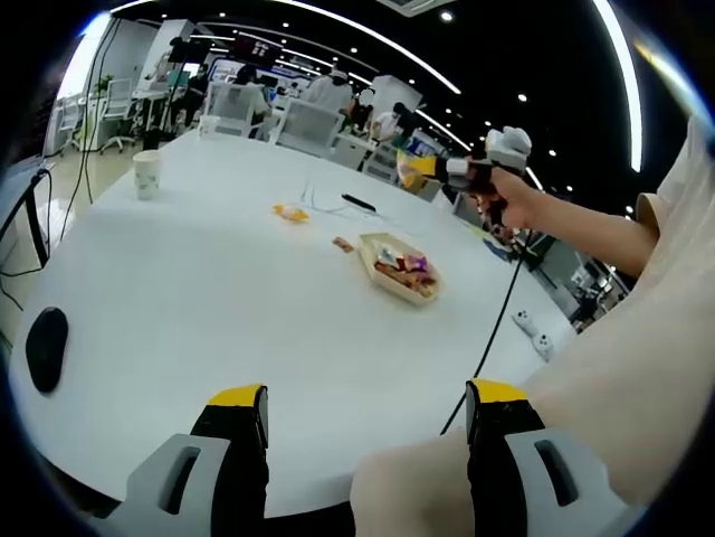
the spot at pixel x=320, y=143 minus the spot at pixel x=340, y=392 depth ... 139 cm
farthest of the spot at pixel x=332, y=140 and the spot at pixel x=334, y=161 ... The spot at pixel x=334, y=161
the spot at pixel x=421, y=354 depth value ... 36 cm
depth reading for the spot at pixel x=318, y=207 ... 59 cm
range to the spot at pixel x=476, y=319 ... 53 cm
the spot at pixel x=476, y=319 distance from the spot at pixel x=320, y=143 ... 170 cm
